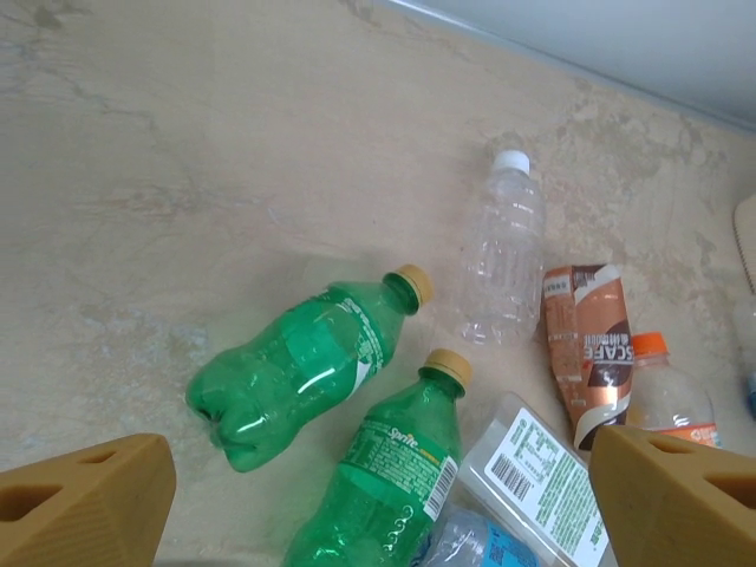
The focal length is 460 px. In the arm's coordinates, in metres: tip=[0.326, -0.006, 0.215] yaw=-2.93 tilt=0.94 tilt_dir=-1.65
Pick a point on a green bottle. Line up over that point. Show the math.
Green bottle: at (268, 384)
Going straight down, the gripper lands at: (258, 471)
Gap right in the picture ≈ -0.003 m
Gap up in the picture ≈ 0.039 m
Picture right, in the arm's axes = (cos(yaw), sin(yaw)) = (cos(-2.93), sin(-2.93)) = (-0.978, -0.210)
Picture up, in the arm's axes = (-sin(yaw), cos(yaw)) = (0.210, -0.978)
Move = gap right × picture right + gap up × picture up = -0.003 × (-0.978, -0.210) + 0.039 × (0.210, -0.978) = (0.011, -0.038) m
Goal = tip + move = (0.326, -0.006) + (0.011, -0.038) = (0.337, -0.044) m
Distance to move = √(0.011² + (-0.038)²) = 0.040 m
Lined up already (within 0.02 m)? 0.040 ≥ 0.02, so no
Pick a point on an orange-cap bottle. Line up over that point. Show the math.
Orange-cap bottle: at (670, 404)
Going straight down, the gripper lands at: (258, 471)
Gap right in the picture ≈ 0.294 m
Gap up in the picture ≈ 0.051 m
Picture right, in the arm's axes = (cos(yaw), sin(yaw)) = (cos(-2.93), sin(-2.93)) = (-0.978, -0.210)
Picture up, in the arm's axes = (-sin(yaw), cos(yaw)) = (0.210, -0.978)
Move = gap right × picture right + gap up × picture up = 0.294 × (-0.978, -0.210) + 0.051 × (0.210, -0.978) = (-0.277, -0.112) m
Goal = tip + move = (0.326, -0.006) + (-0.277, -0.112) = (0.049, -0.118) m
Distance to move = √((-0.277)² + (-0.112)²) = 0.299 m
Lined up already (within 0.02 m)? 0.299 ≥ 0.02, so no
